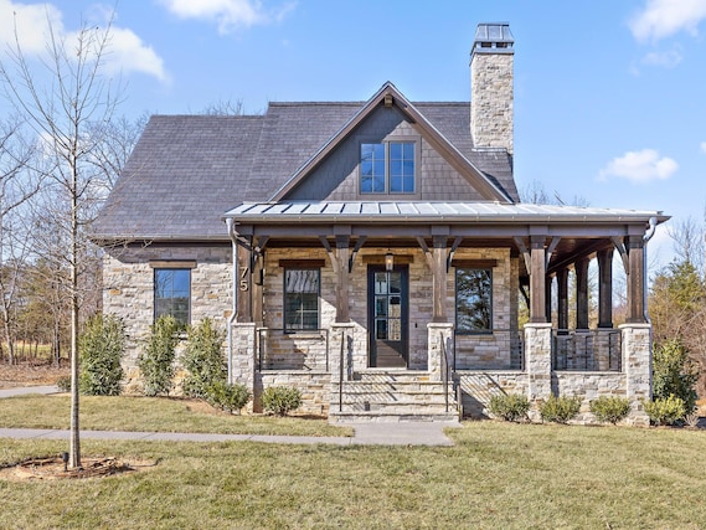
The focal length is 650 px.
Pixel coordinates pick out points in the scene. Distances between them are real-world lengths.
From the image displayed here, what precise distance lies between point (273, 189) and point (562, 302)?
354 inches

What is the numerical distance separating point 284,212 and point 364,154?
3237 mm

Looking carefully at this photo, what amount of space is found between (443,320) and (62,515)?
8.31m

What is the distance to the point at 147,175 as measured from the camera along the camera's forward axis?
686 inches

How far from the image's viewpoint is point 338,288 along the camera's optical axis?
42.0ft

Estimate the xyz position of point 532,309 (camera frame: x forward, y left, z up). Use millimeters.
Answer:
(12669, -3530, -876)

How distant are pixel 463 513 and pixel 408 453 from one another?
2.35 m

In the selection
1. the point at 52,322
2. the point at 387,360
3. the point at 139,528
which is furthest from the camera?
the point at 52,322

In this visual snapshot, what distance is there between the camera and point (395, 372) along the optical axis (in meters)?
13.0

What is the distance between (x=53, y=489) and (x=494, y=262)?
35.6 ft

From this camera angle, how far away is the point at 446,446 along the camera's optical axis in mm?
8936

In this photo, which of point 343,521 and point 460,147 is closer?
point 343,521

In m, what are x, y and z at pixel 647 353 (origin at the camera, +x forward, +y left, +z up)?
(12.25, -5.59, -1.67)

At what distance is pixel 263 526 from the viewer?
563 centimetres

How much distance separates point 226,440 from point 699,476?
19.7 ft

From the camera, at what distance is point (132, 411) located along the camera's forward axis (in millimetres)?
11440

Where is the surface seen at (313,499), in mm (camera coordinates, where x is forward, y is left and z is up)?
(6327, 387, -2286)

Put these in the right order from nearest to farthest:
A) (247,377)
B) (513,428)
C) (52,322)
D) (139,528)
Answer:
(139,528) → (513,428) → (247,377) → (52,322)

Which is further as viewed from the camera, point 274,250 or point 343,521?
point 274,250

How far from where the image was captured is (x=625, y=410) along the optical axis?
1170cm

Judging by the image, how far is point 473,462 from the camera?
26.0 feet

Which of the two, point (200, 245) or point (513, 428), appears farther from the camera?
point (200, 245)

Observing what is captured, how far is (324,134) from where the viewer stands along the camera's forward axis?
698 inches
